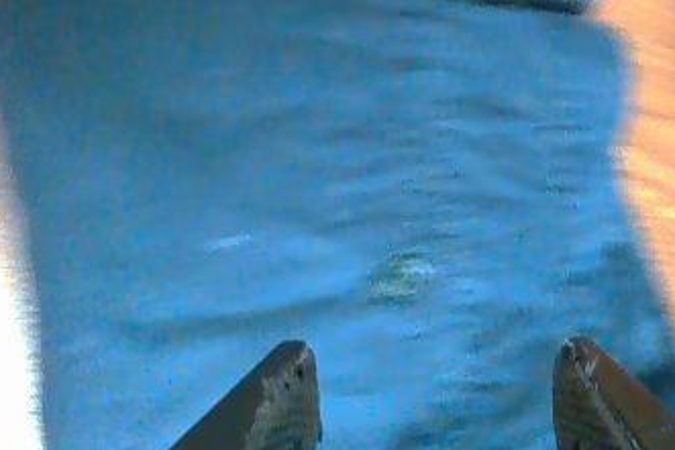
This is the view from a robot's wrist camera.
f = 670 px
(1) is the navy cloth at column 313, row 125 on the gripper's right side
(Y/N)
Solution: N.
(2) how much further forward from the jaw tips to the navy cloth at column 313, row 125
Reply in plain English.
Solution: Something like 0.158m.
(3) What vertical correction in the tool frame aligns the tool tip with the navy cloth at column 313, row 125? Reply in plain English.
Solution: Go 0.034m down.
